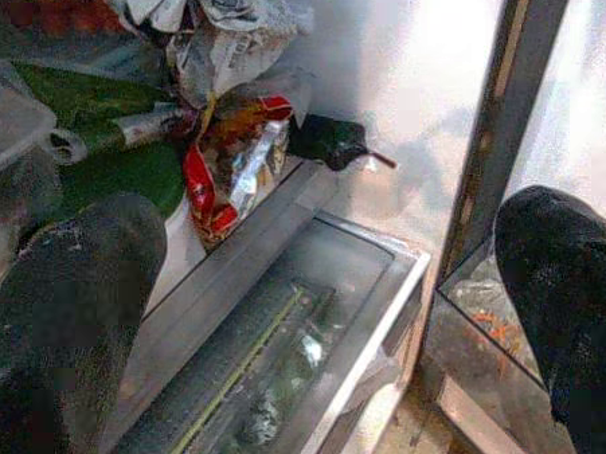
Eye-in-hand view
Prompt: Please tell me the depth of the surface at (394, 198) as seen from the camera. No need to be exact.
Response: Approx. 545 mm

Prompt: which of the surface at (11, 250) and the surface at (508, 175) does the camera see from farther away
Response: The surface at (508, 175)

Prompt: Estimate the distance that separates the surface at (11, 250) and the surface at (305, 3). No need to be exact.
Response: Approx. 286 mm

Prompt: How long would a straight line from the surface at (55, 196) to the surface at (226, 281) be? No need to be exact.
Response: Approx. 184 mm

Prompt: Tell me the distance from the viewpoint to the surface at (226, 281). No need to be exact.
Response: Approx. 491 mm

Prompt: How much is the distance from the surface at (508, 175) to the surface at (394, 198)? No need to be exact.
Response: Approx. 125 mm

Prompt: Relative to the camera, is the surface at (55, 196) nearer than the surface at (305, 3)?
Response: Yes

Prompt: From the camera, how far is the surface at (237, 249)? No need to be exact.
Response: Approx. 486 mm

